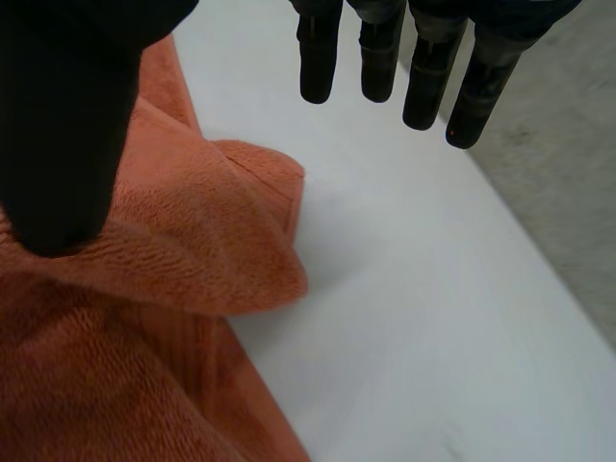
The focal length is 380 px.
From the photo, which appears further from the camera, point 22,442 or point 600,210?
point 600,210

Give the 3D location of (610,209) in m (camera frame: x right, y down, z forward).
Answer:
(0.398, -0.024, 0.488)

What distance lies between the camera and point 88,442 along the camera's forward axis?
15.3 centimetres

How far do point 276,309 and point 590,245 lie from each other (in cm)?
48.6

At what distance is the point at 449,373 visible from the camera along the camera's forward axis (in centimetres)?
30.9

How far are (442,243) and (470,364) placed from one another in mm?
127

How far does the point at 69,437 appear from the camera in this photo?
15.2 cm

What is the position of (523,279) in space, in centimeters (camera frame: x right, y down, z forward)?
(27.5, 6.5, 47.4)

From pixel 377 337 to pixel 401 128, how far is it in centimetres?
30.8

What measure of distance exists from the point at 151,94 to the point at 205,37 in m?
0.116

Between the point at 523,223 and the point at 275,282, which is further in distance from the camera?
the point at 523,223

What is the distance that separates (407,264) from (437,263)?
1.90 inches

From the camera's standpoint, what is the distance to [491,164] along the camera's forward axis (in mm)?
574

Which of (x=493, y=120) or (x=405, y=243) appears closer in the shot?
(x=405, y=243)

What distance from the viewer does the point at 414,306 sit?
12.82 inches

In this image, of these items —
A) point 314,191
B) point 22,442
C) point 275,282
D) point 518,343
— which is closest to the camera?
point 22,442

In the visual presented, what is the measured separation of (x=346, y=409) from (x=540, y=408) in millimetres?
232

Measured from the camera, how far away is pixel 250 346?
226 mm

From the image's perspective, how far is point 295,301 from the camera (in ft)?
0.853

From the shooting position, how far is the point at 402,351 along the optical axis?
0.957 feet

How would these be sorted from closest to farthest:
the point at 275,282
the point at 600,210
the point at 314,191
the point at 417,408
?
the point at 275,282 → the point at 417,408 → the point at 314,191 → the point at 600,210

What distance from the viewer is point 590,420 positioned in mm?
392

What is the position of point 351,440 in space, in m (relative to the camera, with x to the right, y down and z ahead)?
(0.029, 0.130, 0.231)
